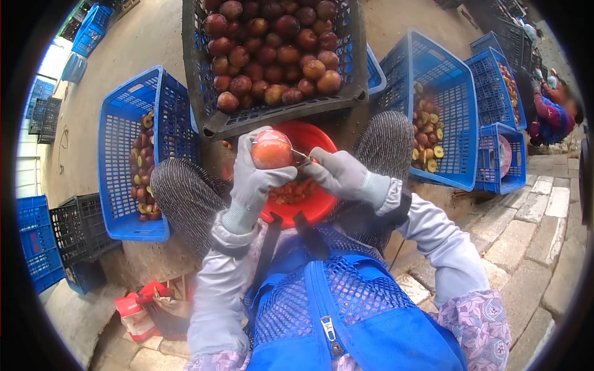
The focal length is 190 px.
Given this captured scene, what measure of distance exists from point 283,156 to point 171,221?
0.24 m

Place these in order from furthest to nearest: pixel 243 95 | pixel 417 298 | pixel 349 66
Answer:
pixel 417 298
pixel 243 95
pixel 349 66

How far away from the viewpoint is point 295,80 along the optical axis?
1.529 ft

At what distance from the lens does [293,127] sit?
1.679 ft

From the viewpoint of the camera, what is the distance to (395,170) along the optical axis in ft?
1.06

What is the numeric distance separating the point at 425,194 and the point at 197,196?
3.097ft

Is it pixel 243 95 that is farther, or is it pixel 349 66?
pixel 243 95

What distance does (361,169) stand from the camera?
28.3 cm

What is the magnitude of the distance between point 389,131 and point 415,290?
59.2 centimetres

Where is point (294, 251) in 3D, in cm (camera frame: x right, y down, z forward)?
(-2.3, 13.5, 36.0)

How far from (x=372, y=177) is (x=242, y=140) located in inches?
8.21

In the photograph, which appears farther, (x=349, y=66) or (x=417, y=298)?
(x=417, y=298)

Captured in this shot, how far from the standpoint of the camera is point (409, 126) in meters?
0.31

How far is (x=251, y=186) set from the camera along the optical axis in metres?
0.23

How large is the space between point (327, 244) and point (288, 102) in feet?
1.07

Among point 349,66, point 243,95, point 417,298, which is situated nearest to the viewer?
point 349,66

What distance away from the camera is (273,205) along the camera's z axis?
0.63 meters

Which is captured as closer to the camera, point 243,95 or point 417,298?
point 243,95

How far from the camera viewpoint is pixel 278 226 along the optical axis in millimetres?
445

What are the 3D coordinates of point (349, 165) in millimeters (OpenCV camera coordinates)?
(65, -27, 271)

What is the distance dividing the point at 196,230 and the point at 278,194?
366mm

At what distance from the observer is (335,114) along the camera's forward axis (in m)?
0.74

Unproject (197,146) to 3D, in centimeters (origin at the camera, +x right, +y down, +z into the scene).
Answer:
(-43.8, -15.2, 67.3)
